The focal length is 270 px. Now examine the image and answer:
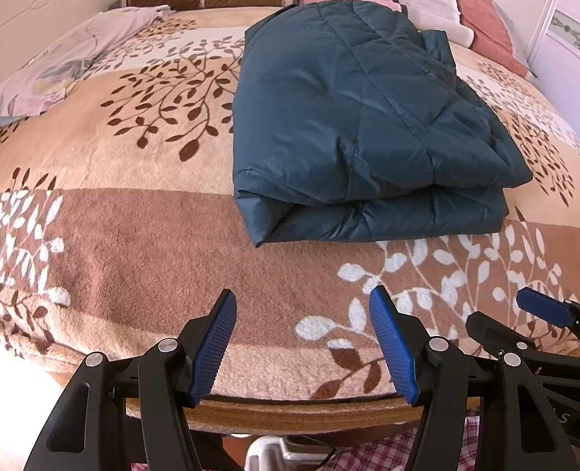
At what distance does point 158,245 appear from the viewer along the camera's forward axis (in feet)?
0.715

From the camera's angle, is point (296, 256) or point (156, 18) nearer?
point (296, 256)

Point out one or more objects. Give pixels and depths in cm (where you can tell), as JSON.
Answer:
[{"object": "pale lilac garment", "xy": [64, 60]}, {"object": "dark teal quilted jacket", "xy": [350, 121], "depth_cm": 16.0}]

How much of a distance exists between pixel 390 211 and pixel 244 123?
0.129 metres

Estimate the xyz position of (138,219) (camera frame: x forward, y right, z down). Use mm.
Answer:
(227, -144, -14)

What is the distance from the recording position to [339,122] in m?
0.159

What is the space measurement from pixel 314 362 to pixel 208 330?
0.128m

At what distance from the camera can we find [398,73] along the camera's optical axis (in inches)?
6.85

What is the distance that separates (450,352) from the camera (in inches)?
2.58

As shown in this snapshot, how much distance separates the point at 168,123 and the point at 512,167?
0.378 meters

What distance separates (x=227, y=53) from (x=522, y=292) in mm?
562

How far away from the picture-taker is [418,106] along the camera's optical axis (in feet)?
0.534

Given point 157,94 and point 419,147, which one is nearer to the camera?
point 419,147

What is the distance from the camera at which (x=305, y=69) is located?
183 mm

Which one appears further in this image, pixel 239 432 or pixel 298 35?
pixel 298 35

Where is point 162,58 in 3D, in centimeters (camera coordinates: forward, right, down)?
(41.4, -26.3, -35.3)

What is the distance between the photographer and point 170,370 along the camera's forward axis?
0.066 metres

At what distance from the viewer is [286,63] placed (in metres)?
0.186
